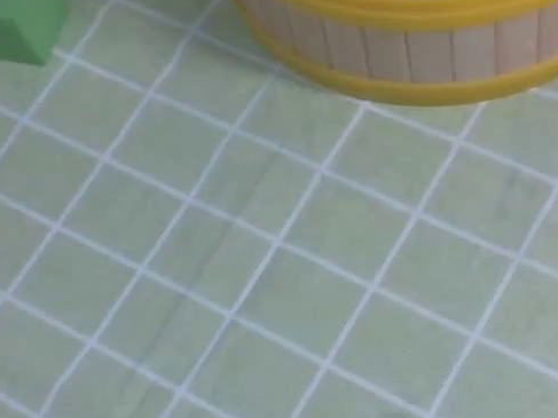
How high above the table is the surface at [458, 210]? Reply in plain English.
Measured up from the table, the surface at [458, 210] is at 0.0 centimetres.
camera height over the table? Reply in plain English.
The camera is 39.4 centimetres above the table.
